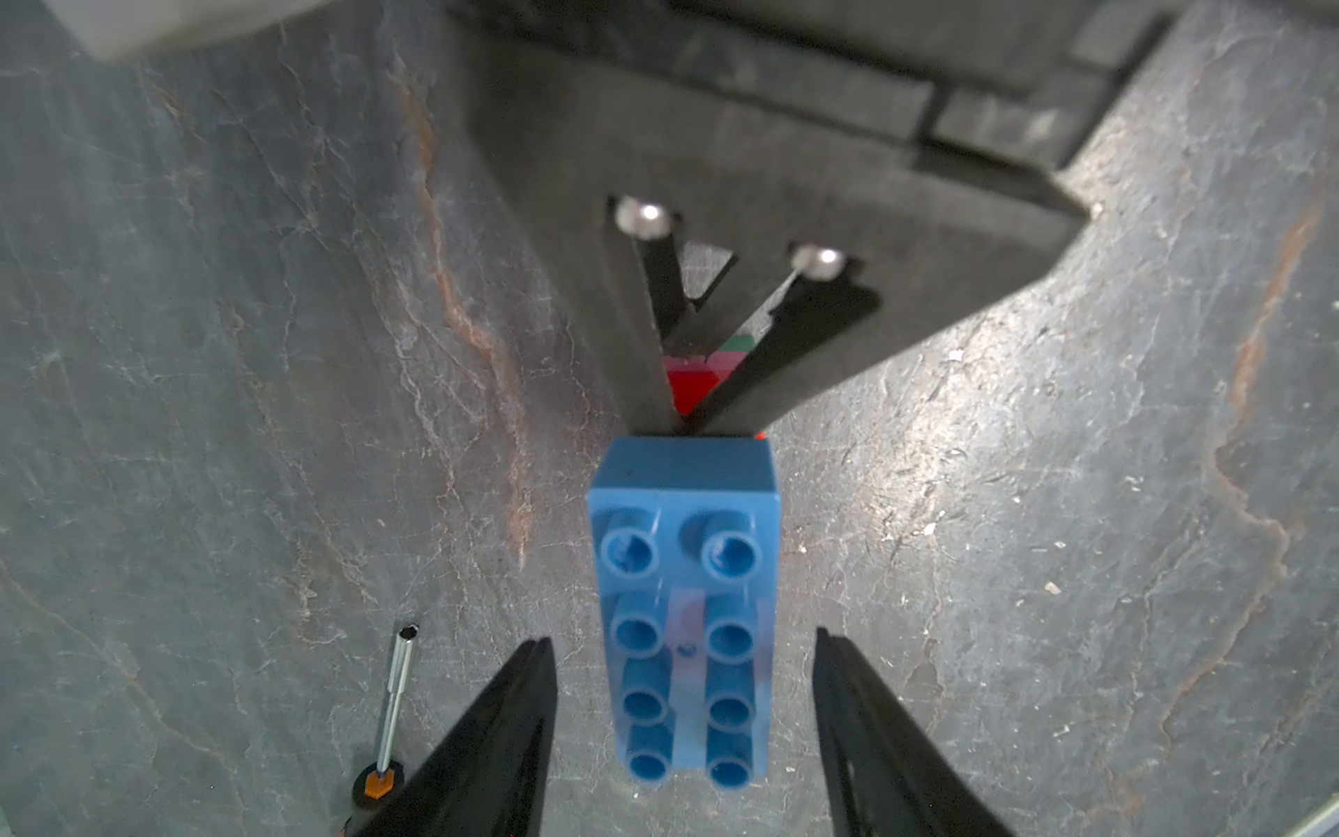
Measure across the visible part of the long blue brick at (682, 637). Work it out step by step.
True span ≈ 6.5 cm
Endpoints: (681, 769), (685, 439)
Span in the image = √((685 − 681)² + (769 − 439)²) = 330 px
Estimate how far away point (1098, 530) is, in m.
0.172
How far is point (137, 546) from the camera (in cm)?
23.0
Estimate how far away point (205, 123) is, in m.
0.158
